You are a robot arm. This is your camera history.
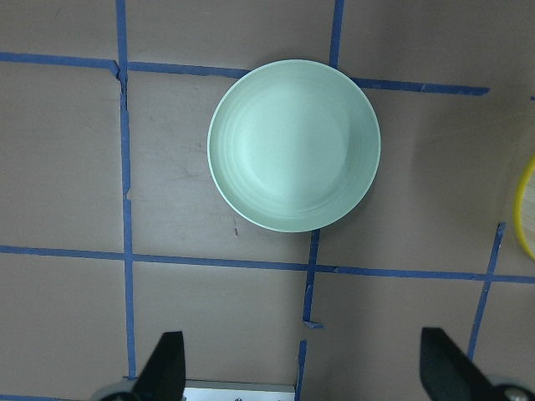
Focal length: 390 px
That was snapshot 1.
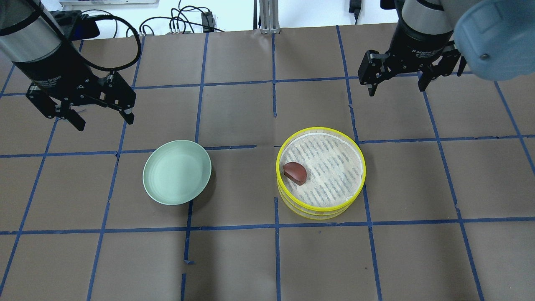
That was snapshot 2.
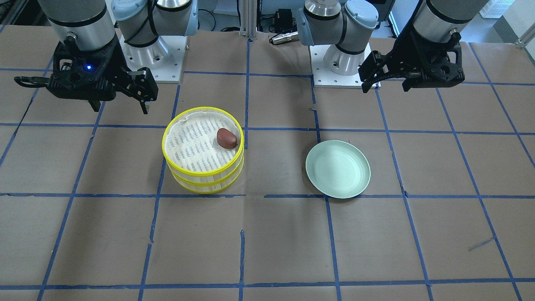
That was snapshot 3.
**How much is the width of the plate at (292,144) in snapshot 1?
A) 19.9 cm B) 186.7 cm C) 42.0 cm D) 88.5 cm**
A

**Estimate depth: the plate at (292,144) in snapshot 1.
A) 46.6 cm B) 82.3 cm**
A

